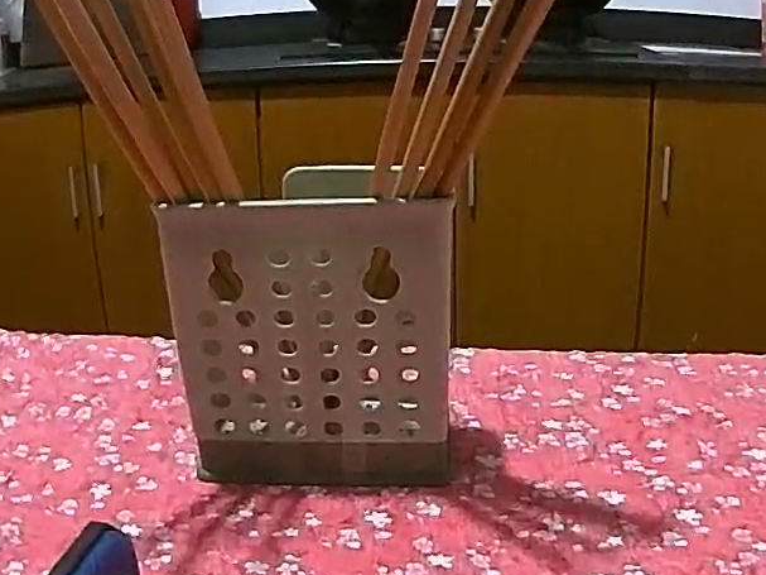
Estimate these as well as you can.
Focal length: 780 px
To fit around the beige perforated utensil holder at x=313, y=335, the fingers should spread 5 in.
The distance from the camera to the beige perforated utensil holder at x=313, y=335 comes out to 14 in.
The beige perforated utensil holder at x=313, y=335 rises 5 in from the table.
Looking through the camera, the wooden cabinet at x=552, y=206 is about 60 in away.
